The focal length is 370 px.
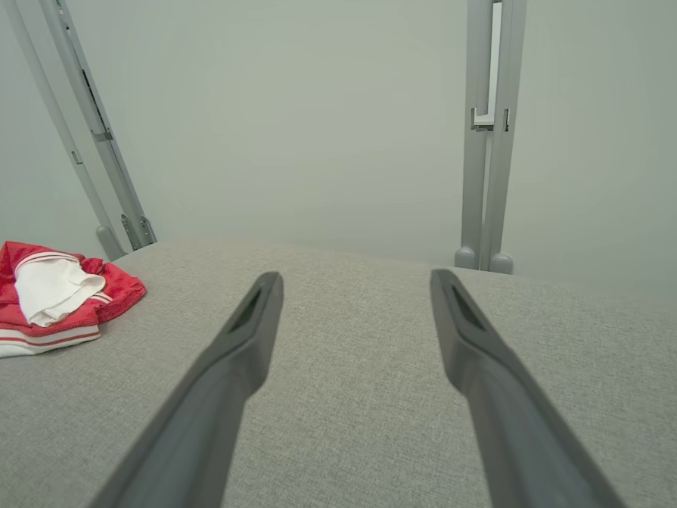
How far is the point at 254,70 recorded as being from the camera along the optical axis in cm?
76.1

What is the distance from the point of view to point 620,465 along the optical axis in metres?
0.216

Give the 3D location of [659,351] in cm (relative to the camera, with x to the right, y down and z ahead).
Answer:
(26.1, 7.9, 29.2)

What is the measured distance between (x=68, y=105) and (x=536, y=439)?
48.89 inches

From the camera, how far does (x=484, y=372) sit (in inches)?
2.96

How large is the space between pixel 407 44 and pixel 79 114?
892 millimetres

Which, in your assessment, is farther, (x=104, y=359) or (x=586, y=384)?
(x=104, y=359)

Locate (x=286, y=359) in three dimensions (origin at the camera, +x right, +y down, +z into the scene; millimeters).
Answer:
(-45, 93, 329)

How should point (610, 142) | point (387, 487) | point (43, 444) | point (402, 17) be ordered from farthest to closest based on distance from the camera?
point (402, 17) → point (610, 142) → point (43, 444) → point (387, 487)

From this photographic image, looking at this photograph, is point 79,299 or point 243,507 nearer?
point 243,507

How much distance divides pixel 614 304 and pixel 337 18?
1.983 feet

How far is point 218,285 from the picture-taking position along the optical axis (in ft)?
1.506

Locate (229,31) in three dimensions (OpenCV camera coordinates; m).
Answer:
(-0.219, -0.449, 0.748)

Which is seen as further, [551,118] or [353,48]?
[353,48]

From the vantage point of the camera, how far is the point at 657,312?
0.338 metres

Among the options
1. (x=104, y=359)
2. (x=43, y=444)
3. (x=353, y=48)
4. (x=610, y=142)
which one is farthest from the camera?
(x=353, y=48)

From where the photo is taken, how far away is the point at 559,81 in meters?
0.531

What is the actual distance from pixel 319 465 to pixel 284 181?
0.698m

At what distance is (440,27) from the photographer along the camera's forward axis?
577 mm

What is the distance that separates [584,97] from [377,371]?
1.664 feet

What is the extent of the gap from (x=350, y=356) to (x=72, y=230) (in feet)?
3.359

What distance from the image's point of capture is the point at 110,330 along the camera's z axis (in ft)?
1.343

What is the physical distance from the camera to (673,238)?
0.550 meters
